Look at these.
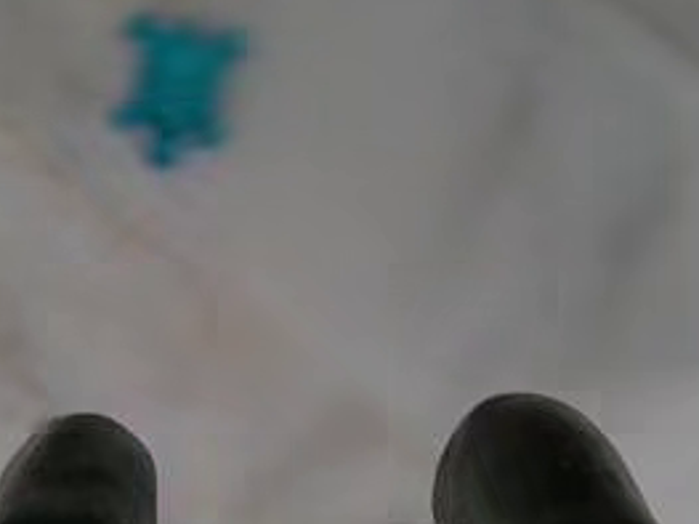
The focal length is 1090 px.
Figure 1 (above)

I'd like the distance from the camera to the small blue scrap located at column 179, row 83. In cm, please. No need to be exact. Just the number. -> 64
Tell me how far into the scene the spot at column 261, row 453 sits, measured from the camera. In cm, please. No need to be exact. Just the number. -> 62
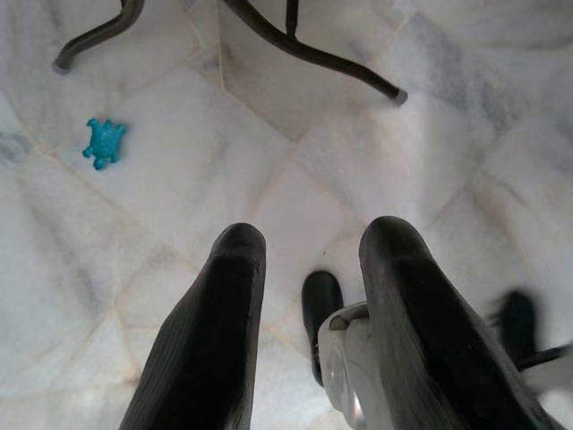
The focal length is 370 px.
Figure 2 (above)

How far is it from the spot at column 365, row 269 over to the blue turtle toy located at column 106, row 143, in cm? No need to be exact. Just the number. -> 64
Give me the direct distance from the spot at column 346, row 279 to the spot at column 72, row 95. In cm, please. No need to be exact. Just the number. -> 58
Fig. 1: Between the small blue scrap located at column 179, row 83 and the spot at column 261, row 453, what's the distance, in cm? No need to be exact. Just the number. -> 22
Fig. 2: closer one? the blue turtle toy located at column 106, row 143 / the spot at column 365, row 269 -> spot at column 365, row 269
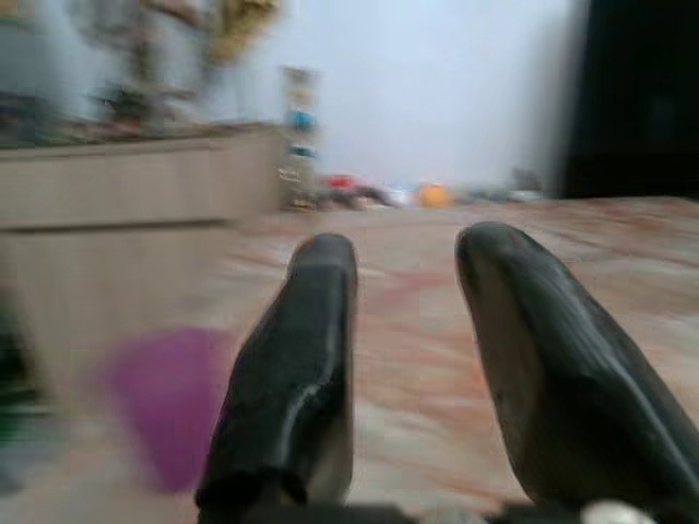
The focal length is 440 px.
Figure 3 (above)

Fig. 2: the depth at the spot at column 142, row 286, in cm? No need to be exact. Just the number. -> 63
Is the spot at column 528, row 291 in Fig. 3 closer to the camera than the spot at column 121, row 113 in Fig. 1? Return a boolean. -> True
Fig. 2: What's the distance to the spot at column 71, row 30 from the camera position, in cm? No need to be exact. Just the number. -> 65
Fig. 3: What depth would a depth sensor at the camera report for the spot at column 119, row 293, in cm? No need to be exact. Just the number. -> 92
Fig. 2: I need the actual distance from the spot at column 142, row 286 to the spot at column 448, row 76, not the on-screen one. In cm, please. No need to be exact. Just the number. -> 65
